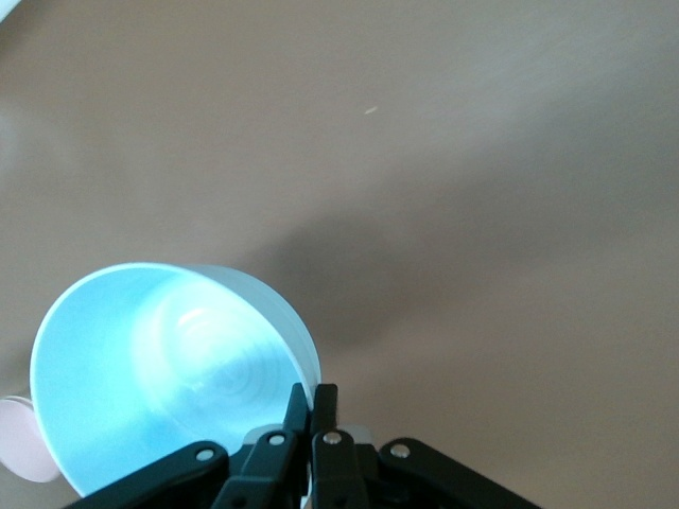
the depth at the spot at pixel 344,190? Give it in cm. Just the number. 37.3
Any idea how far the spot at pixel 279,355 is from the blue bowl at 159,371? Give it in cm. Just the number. 6.4
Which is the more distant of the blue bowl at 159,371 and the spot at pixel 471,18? spot at pixel 471,18
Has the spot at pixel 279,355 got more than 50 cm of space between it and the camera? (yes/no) no
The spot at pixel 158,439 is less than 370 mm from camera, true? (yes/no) yes
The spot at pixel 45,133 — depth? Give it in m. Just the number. 0.443
